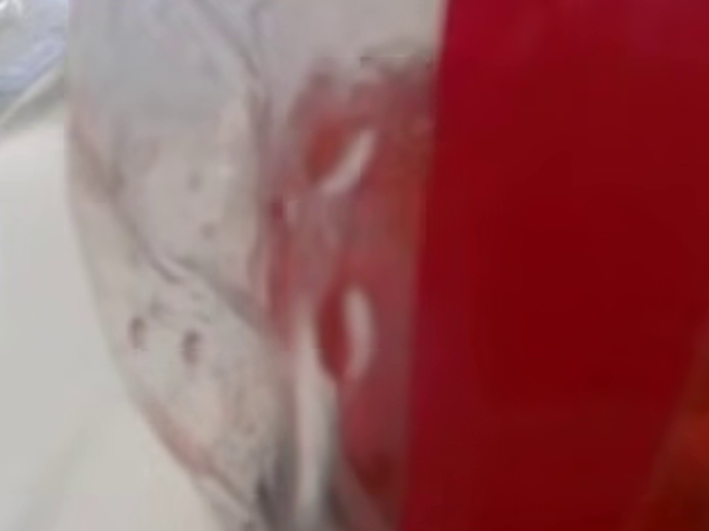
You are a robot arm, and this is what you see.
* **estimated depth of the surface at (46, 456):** 18cm
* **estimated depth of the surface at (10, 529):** 17cm
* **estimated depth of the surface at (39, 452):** 18cm
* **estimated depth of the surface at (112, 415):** 18cm
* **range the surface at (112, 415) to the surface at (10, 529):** 3cm
